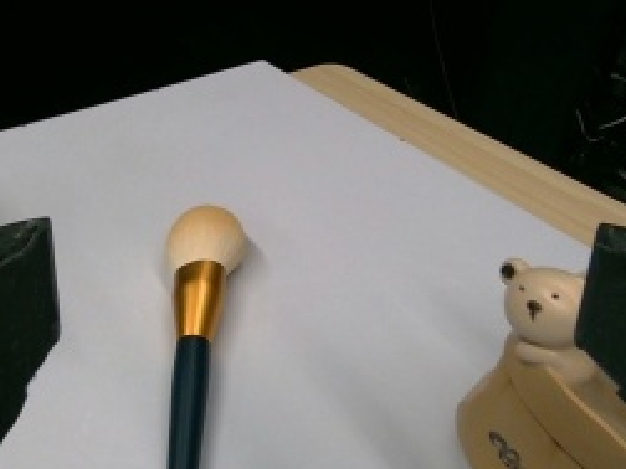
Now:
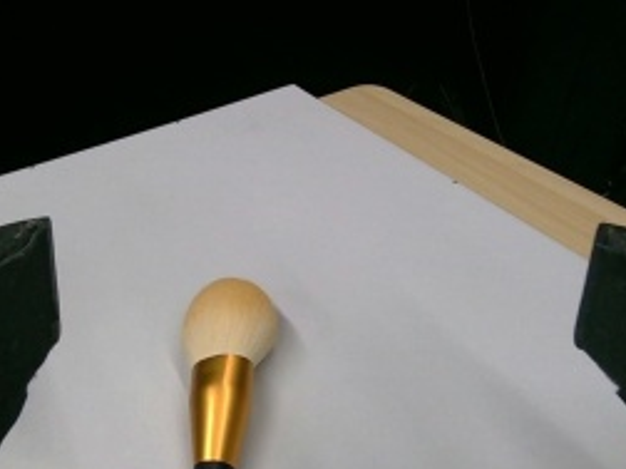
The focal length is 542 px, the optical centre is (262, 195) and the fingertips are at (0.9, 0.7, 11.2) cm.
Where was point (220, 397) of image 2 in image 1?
[198, 290]
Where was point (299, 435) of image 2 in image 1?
[263, 329]
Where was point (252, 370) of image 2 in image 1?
[224, 276]
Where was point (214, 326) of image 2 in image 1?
[194, 238]
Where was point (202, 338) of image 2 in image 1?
[183, 248]
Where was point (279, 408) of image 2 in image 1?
[246, 307]
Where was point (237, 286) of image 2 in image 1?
[213, 211]
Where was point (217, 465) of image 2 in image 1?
[196, 338]
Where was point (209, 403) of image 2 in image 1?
[189, 294]
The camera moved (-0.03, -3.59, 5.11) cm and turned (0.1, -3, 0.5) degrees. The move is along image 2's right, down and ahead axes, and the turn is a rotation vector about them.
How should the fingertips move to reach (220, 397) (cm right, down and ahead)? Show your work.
Same point in image 1: (198, 290)
Lens distortion: small
Corrected for the turn = (198, 290) rotated by (-0.1, 3, -0.5) degrees = (227, 291)
Parallax in y = 291 - 397 = -106 px
Pixels from centre = 291 - 195 = 96 px
Depth = (focal length * move down - pixels from centre * move ahead) / parallax = (542 * (-3.59) - 96 * 5.11) / (-106) = (-1945.78 - 490.56) / (-106) = -2436.34 / (-106) = 23.0 cm
Right of the camera = (x - centre x) * depth / focal length = (220 - 262) * 23.0 / 542 = -1.8 cm
Down from the camera = (y - centre y) * depth / focal length = (397 - 195) * 23.0 / 542 = 8.6 cm
From the fingertips = (right, down, depth) - fingertips = (-1.8, 8.6, 23.0) - (0.9, 0.7, 11.2) = (-2.7, 7.9, 11.8) cm
Between the fingers? no
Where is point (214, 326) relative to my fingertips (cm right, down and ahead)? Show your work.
Same point in image 1: (194, 238)
Lens distortion: small
Corrected for the turn = (194, 238) rotated by (-0.1, 3, -0.5) degrees = (223, 239)
Parallax in y = 239 - 326 = -87 px
Pixels from centre = 239 - 195 = 44 px
Depth = (focal length * move down - pixels from centre * move ahead) / parallax = (542 * (-3.59) - 44 * 5.11) / (-87) = (-1945.78 - 224.84) / (-87) = -2170.62 / (-87) = 24.9 cm
Right of the camera = (x - centre x) * depth / focal length = (214 - 262) * 24.9 / 542 = -2.2 cm
Down from the camera = (y - centre y) * depth / focal length = (326 - 195) * 24.9 / 542 = 6.0 cm
From the fingertips = (right, down, depth) - fingertips = (-2.2, 6.0, 24.9) - (0.9, 0.7, 11.2) = (-3.1, 5.3, 13.7) cm
Between the fingers? no
